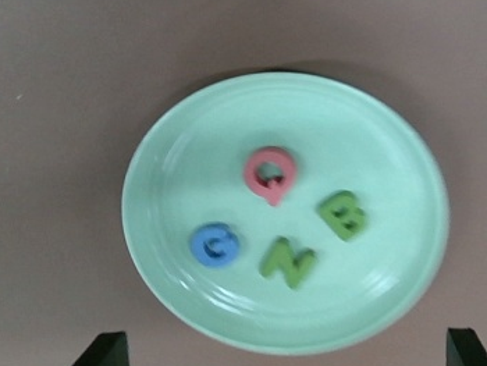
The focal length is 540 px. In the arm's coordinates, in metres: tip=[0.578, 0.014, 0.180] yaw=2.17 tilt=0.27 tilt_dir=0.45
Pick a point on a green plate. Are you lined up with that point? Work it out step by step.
Green plate: pixel (349, 144)
Where the gripper would land: (313, 130)
Gap right in the picture ~ 0.022 m
Gap up in the picture ~ -0.009 m
Picture right, in the arm's axes = (cos(yaw), sin(yaw)) = (cos(2.17), sin(2.17)) = (-0.564, 0.826)
Picture up, in the arm's axes = (-sin(yaw), cos(yaw)) = (-0.826, -0.564)
Move = gap right * picture right + gap up * picture up = 0.022 * (-0.564, 0.826) + (-0.009) * (-0.826, -0.564) = (-0.005, 0.023) m
Target = tip + move = (0.578, 0.014) + (-0.005, 0.023) = (0.573, 0.037) m
Distance to move = sqrt((-0.005)**2 + 0.023**2) = 0.024 m
Lined up (within 0.02 m)? 0.024 >= 0.02, so no
